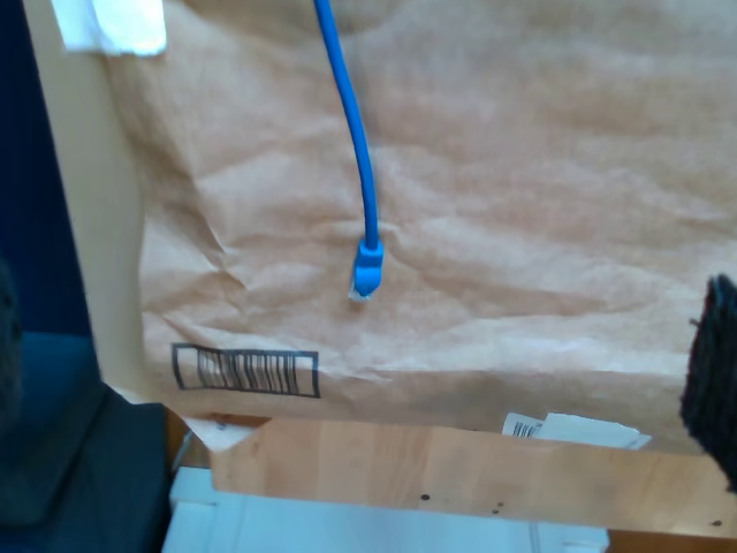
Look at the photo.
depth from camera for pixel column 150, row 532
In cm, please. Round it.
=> 158 centimetres
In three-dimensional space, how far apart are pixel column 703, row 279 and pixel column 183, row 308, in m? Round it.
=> 0.26 metres
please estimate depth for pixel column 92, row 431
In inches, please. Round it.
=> 42 inches
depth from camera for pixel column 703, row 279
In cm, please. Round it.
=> 34 centimetres
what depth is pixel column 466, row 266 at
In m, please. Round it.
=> 0.35 metres
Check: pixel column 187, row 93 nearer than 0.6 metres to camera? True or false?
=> true
